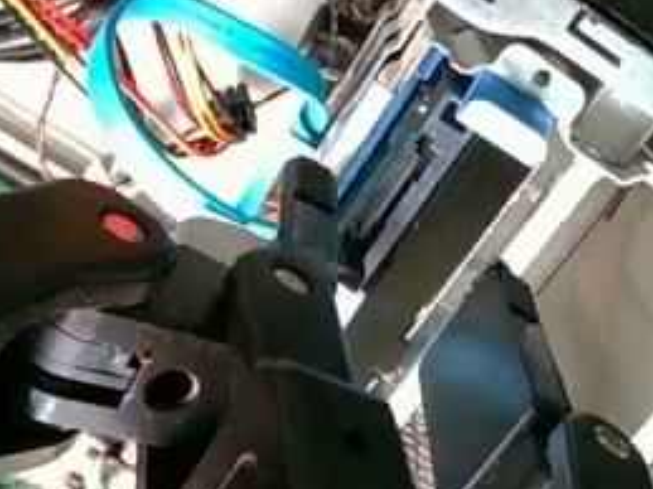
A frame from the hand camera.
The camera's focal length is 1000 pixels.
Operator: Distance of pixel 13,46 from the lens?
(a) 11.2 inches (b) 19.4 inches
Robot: a
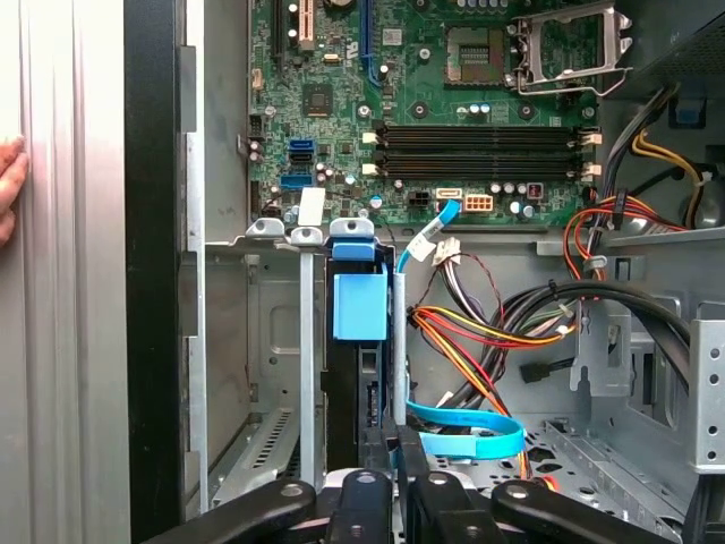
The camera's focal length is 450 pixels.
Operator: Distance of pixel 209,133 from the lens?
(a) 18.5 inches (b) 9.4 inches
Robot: b
